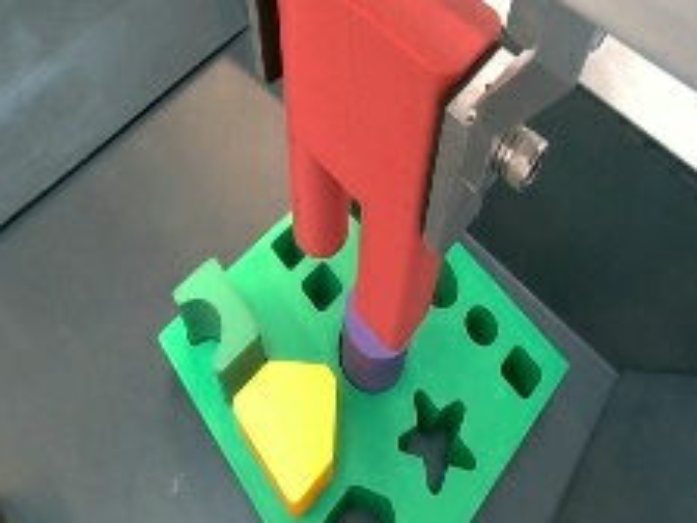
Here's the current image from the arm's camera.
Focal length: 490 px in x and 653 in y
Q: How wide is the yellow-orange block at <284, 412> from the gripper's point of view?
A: Roughly 5 centimetres
